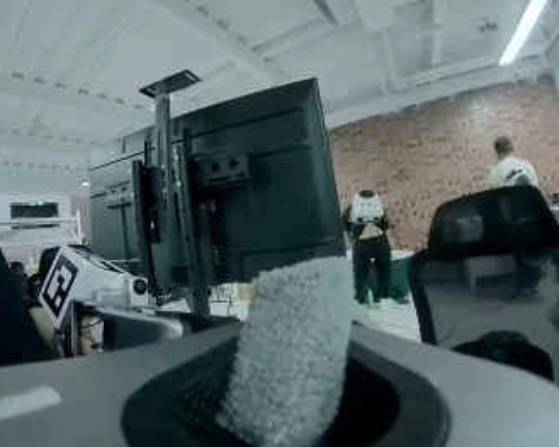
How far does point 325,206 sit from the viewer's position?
84.7 centimetres

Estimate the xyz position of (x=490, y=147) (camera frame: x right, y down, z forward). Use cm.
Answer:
(278.3, -94.8, 267.0)

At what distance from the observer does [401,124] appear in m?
3.24

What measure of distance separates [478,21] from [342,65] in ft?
5.32

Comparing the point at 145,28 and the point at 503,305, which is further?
the point at 145,28

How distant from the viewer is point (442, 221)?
66.1 centimetres

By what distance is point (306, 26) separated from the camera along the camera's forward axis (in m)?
1.98

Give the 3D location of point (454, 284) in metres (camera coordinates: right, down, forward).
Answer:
(0.511, 0.193, 0.662)

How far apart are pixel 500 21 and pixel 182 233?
139.03 inches

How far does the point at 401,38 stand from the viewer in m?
1.99

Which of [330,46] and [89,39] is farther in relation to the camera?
[330,46]

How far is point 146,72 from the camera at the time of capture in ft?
7.48

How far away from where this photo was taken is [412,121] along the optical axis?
10.386ft

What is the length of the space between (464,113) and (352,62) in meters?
1.74

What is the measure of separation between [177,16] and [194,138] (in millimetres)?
1351

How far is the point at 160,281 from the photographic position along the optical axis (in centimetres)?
98.7

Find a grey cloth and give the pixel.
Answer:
(289, 354)

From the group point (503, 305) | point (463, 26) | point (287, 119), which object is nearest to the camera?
point (503, 305)
